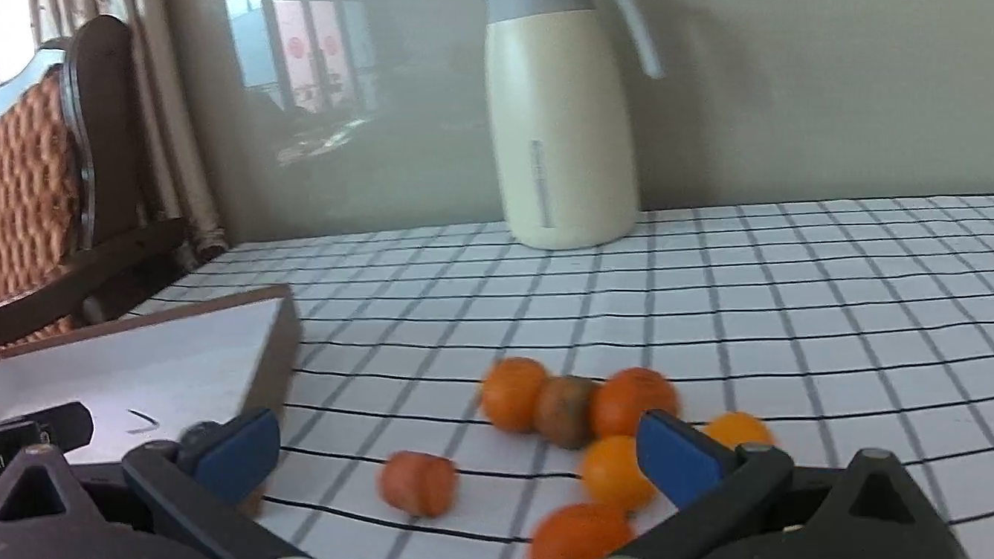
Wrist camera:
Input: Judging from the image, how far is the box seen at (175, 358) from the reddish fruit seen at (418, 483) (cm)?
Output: 30.1 centimeters.
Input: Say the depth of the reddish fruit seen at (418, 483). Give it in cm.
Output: 22.6 centimeters.
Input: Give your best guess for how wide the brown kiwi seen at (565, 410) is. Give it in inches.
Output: 1.0 inches.
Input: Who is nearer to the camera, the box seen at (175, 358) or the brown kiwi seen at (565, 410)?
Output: The brown kiwi.
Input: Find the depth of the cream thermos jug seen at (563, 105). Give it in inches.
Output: 18.0 inches.
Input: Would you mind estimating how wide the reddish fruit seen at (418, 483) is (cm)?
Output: 3.6 centimeters.
